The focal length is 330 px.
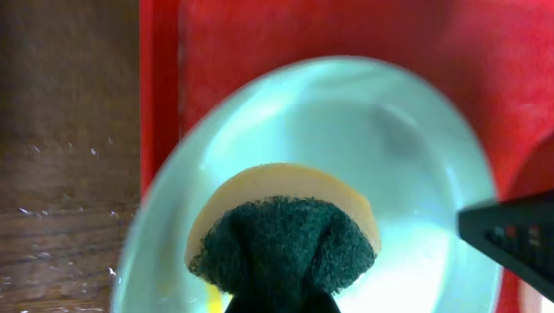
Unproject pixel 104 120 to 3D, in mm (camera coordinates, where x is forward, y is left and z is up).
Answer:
(135, 71, 15)

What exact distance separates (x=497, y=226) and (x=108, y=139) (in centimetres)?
18.7

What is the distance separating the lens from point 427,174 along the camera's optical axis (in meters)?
0.178

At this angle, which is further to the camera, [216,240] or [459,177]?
[459,177]

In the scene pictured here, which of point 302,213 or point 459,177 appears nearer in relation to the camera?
point 302,213

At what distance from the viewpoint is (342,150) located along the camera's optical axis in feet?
0.543

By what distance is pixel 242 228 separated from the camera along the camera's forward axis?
0.265 ft

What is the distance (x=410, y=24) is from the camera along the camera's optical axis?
0.575 ft

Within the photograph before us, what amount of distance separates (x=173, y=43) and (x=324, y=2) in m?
0.076

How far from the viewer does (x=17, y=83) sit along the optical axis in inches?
4.97

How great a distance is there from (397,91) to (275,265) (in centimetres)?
12.4

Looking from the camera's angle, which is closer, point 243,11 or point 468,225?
point 243,11

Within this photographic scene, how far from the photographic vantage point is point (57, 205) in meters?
0.131

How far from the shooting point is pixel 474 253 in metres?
0.185

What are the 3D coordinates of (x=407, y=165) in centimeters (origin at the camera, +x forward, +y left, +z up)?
(17.5, -7.1, -0.5)

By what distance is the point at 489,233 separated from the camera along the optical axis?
16.6cm

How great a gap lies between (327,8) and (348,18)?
0.012m

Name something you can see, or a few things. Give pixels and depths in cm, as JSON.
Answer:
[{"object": "mint plate", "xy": [417, 167], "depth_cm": 17.7}]
